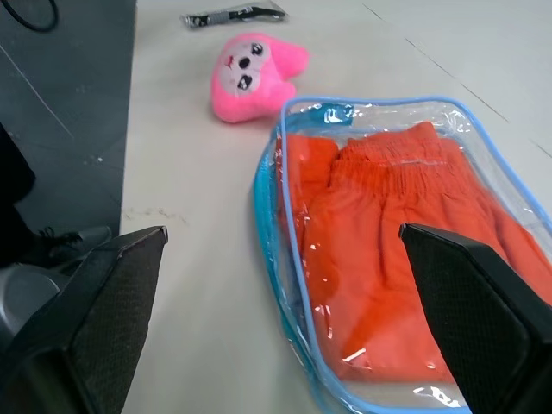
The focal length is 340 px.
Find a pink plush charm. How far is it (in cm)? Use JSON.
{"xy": [255, 64], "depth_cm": 31.1}
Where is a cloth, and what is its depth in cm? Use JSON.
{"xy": [355, 193], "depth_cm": 24.8}
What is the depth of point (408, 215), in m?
0.24
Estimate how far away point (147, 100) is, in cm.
37.3
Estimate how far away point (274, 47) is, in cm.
32.6
